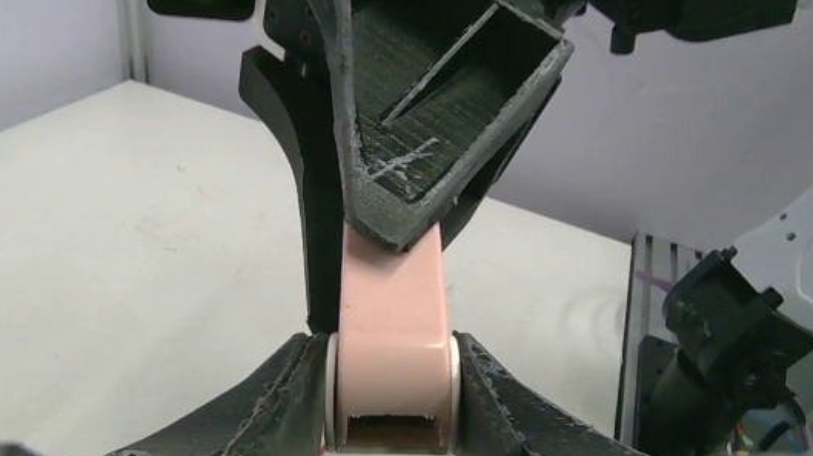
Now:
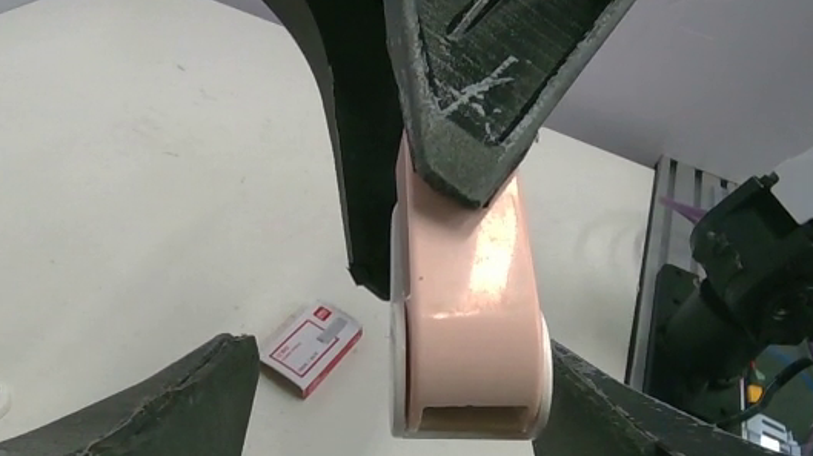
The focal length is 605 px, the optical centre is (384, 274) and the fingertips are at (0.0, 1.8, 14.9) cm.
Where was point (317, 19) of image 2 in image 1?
[294, 123]
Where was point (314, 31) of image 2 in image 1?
[291, 132]
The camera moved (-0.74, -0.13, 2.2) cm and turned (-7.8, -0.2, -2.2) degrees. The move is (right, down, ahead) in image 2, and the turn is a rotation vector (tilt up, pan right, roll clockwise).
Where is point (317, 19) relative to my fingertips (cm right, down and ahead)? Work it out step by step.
In image 1: (294, 123)
Lens distortion: small
Corrected for the turn = (294, 123) rotated by (7.8, 0.2, 2.2) degrees = (300, 28)
Parallax in x = 300 − 317 = -17 px
Pixels from centre = 300 − 384 = -84 px
Depth = (focal length × move right − pixels from centre × move ahead) ÷ parallax = (605 × (-0.74) − (-84) × 2.2) ÷ (-17) = (-447.7 − (-184.8)) ÷ (-17) = -262.9 ÷ (-17) = 15.5 cm
Right of the camera = (x − centre x) × depth ÷ focal length = (317 − 384) × 15.5 ÷ 605 = -1.7 cm
Down from the camera = (y − centre y) × depth ÷ focal length = (19 − 274) × 15.5 ÷ 605 = -6.5 cm
Offset = (right, down, depth) − fingertips = (-1.7, -6.5, 15.5) − (0.0, 1.8, 14.9) = (-1.7, -8.3, 0.6) cm
If I closed now, would that point be between the fingertips? no
